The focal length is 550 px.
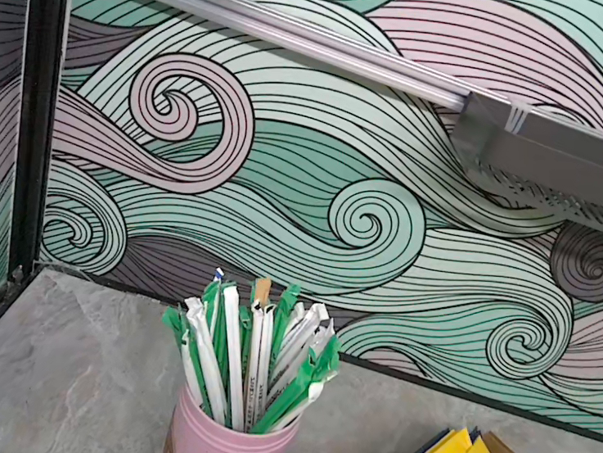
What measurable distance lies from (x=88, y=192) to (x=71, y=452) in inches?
12.67

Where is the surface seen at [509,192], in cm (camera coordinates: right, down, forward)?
(20.9, -3.2, 55.0)

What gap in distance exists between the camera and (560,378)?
0.842 metres

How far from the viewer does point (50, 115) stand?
68.9 centimetres

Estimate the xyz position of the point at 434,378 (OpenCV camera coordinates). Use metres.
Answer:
(0.205, 0.215, 0.852)

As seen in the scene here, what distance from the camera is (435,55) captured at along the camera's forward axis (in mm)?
640

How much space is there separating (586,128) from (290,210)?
1.241 feet

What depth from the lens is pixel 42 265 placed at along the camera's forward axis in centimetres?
78.9

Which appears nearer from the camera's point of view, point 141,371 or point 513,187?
point 513,187

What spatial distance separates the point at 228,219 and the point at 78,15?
30.0 centimetres

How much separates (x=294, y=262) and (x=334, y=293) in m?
0.073

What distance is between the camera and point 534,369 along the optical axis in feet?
2.751

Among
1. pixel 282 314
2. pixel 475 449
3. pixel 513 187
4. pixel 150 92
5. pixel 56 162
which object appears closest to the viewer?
pixel 282 314

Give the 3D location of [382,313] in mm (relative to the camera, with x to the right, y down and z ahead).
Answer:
(119, 117, 809)

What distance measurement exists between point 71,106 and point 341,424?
50.4 centimetres

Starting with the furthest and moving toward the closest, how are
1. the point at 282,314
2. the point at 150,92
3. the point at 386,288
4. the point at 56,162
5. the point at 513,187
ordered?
the point at 386,288, the point at 56,162, the point at 150,92, the point at 513,187, the point at 282,314

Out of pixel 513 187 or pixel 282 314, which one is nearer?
pixel 282 314

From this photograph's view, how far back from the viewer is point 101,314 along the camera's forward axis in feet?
2.349

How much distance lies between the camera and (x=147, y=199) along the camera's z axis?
2.460ft

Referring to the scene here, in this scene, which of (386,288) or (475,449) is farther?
(386,288)

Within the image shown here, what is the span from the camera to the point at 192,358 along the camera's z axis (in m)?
0.447

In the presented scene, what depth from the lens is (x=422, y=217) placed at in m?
0.742

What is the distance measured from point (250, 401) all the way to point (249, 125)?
33.1 cm
